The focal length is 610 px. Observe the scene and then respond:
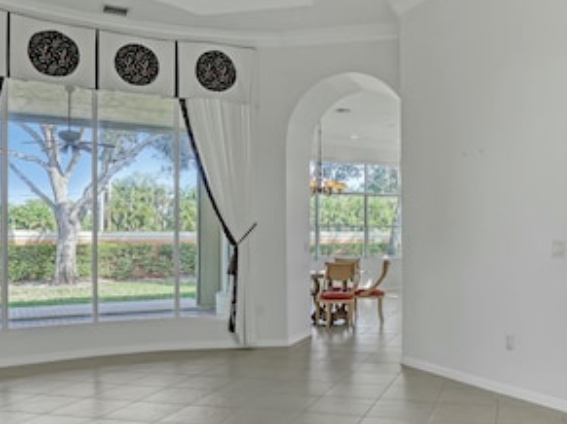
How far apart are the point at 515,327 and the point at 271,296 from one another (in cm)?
320

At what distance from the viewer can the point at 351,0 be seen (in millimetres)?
5974

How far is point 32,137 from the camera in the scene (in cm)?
660

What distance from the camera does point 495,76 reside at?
4.66 metres

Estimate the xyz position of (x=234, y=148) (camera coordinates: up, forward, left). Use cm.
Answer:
(70, 696, 51)

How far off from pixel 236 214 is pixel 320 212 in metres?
6.37

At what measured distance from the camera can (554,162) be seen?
4.10 metres

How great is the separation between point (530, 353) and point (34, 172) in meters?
5.12

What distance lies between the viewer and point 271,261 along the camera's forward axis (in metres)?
7.01

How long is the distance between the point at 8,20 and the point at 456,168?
4.46 metres

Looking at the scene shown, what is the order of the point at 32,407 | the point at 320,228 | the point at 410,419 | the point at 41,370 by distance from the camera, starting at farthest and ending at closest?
the point at 320,228, the point at 41,370, the point at 32,407, the point at 410,419

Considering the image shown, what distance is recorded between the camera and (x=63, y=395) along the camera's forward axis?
5.06m

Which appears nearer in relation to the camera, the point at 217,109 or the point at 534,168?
the point at 534,168

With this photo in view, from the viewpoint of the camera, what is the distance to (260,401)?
4.65 metres

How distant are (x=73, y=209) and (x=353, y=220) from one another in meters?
7.92

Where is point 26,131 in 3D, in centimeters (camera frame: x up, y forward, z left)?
(80, 657, 254)

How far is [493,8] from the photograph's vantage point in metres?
4.68

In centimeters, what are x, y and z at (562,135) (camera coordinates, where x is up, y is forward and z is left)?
(54, 405, -196)

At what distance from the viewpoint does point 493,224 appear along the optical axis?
464cm

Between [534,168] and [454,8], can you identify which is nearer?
[534,168]

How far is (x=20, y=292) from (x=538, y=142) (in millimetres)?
5155

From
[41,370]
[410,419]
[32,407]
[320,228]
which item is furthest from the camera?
[320,228]
